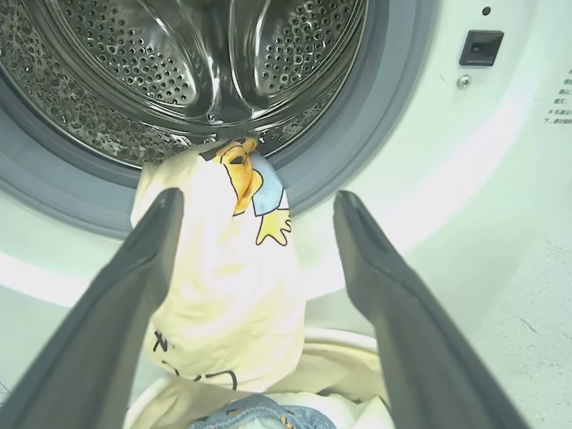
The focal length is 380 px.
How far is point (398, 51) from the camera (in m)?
0.232
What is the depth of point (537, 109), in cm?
24.1
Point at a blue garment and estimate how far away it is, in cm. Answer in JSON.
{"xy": [267, 423], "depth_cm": 33.1}
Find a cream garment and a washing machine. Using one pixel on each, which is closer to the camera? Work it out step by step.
Cream garment: pixel (226, 323), depth ≈ 27.4 cm
Washing machine: pixel (37, 35), depth ≈ 52.6 cm
Comparison: 27.4 < 52.6
Closer to the camera: cream garment
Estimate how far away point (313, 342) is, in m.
0.371
